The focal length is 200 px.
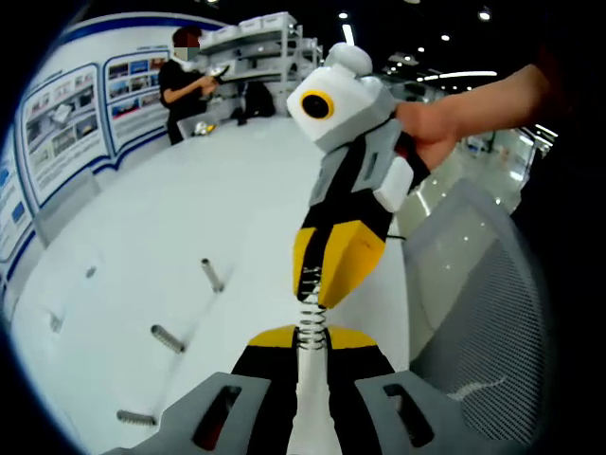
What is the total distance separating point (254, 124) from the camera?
49.03 inches

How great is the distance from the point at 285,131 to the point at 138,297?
103.5 centimetres

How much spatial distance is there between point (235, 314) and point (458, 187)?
37.4cm

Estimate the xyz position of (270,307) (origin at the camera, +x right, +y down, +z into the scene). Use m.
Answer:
(-0.046, 0.096, 0.240)

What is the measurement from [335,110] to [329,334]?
0.483ft

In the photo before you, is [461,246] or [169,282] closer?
[461,246]

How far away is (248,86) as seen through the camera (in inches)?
70.52

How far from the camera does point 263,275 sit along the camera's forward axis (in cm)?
27.9

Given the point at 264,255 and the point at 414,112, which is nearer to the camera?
the point at 414,112

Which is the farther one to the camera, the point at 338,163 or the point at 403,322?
the point at 403,322

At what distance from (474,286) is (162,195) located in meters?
0.716

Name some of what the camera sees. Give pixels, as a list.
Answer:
- loose spring (311,308)
- mesh chair (483,313)

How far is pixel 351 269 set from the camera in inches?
3.97

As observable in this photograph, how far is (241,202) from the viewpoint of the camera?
42.9 cm

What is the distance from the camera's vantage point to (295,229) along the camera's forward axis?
1.172ft

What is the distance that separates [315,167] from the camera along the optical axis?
23.03 inches

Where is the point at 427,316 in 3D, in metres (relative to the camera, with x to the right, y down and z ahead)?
(0.169, 0.117, 0.227)

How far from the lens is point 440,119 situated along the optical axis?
14.2cm
